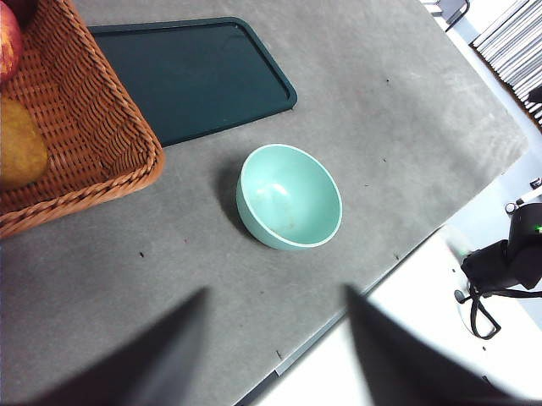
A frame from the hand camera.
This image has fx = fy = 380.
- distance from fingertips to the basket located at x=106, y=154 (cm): 29
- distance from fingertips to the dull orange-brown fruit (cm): 26
